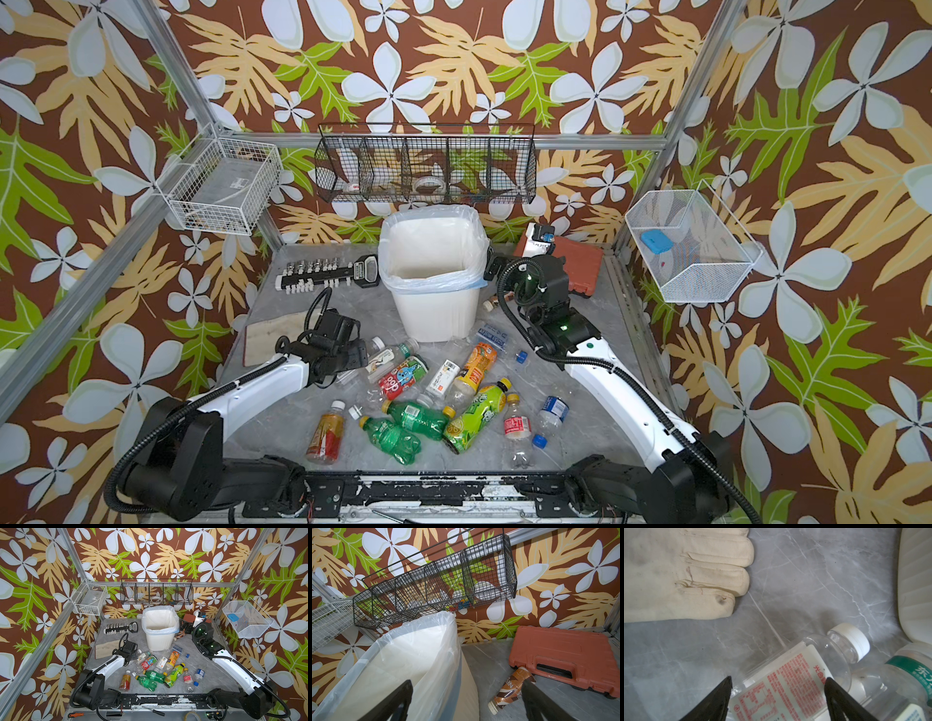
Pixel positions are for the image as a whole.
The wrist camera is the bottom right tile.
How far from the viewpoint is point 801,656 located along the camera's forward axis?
0.10 meters

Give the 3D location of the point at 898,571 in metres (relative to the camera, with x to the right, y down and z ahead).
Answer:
(0.162, -0.064, 0.144)

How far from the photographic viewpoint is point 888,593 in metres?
0.15

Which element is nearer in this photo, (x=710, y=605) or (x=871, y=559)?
(x=710, y=605)

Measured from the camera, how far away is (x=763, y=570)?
153 millimetres

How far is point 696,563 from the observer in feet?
0.45

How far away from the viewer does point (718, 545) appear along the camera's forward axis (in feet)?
0.46

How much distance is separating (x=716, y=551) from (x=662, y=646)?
0.14 metres

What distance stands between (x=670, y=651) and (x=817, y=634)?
199 millimetres

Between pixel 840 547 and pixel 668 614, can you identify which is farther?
pixel 840 547

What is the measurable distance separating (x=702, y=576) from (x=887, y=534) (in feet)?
0.87

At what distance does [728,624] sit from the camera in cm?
14.7

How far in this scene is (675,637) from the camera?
0.14 m

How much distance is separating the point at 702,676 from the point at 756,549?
0.18 m

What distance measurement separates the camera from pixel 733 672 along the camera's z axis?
142mm

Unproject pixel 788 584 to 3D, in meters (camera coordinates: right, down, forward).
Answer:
(0.015, -0.051, 0.152)
